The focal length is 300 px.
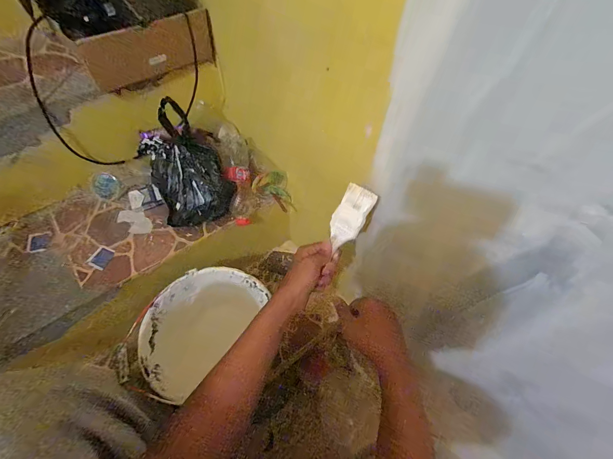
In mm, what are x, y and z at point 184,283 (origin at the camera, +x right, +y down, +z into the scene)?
(-278, 122, 673)

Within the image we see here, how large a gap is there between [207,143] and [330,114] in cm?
45.7

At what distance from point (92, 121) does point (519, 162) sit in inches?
31.26

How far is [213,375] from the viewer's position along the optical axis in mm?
415

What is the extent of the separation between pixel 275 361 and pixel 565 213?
0.40 metres

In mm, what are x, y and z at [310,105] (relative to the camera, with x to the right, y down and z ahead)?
(14, -396, 945)

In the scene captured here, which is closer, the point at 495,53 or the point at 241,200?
the point at 495,53

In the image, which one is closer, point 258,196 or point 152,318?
point 152,318

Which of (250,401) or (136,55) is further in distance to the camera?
(136,55)

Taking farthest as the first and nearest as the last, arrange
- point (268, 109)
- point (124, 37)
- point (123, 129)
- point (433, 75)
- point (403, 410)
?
point (268, 109)
point (123, 129)
point (124, 37)
point (403, 410)
point (433, 75)

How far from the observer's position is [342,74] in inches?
35.86

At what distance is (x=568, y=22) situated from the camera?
22.5cm

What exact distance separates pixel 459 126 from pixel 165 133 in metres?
0.61

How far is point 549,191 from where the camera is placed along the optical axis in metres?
0.29

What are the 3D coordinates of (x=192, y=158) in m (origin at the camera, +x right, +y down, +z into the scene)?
(-0.257, -0.160, 0.671)

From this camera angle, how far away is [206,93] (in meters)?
0.76

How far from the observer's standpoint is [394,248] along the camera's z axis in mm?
551

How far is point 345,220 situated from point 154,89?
564 millimetres

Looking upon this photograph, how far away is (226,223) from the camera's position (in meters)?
0.72

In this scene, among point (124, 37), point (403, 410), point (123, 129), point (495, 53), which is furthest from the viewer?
point (123, 129)

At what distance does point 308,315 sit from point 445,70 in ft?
1.21

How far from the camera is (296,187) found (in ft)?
3.26

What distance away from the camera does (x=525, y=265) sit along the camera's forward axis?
352 mm
